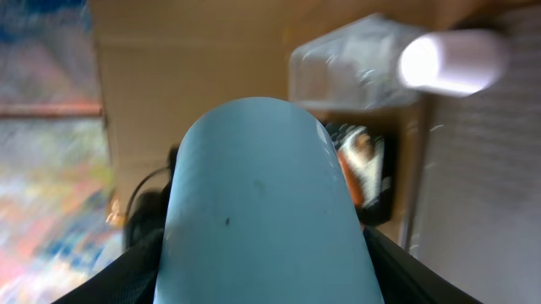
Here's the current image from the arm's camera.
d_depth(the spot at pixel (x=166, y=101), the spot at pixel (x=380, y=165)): 38.9 centimetres
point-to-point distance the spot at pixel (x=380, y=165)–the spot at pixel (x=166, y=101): 69.5 centimetres
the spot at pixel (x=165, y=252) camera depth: 8.3 centimetres
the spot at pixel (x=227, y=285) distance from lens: 6.3 centimetres
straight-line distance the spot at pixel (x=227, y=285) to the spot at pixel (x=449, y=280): 44.9 centimetres
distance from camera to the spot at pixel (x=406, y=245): 46.5 centimetres
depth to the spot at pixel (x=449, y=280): 38.8 centimetres
